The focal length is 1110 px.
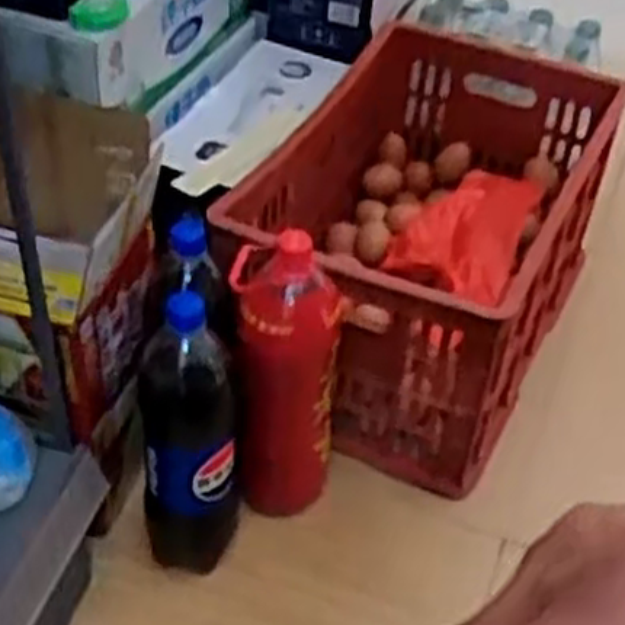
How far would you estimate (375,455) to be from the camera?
1.158 metres

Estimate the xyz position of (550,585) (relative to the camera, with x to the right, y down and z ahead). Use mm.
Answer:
(46, 53, 215)

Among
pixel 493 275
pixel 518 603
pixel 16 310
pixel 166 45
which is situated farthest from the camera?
pixel 493 275

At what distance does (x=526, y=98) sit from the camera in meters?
1.270

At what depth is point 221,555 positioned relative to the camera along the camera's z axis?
1.066 m

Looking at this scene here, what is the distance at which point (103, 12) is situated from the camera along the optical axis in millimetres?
1020

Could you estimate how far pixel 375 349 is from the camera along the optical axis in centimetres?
109.1

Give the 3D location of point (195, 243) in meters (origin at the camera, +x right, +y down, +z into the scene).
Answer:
(-0.097, -0.057, 0.922)

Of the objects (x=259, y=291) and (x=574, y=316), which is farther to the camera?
(x=574, y=316)

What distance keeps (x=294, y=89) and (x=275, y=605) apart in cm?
54.6

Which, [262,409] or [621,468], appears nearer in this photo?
[262,409]

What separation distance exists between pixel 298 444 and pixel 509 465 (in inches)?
9.69

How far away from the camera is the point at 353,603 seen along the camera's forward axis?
1.070 meters

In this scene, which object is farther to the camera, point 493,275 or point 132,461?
point 493,275

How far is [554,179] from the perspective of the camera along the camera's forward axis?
129.0cm

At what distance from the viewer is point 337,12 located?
120.9 cm

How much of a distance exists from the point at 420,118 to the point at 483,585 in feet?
1.872

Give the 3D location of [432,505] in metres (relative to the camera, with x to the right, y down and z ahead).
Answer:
(0.124, 0.200, 1.142)

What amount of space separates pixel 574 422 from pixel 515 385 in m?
0.078

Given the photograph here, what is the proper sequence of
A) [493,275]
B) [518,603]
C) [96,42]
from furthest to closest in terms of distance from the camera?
[493,275]
[96,42]
[518,603]

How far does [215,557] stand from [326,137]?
18.84 inches

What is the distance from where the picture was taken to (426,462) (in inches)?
44.76

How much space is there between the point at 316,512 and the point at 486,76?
515 mm
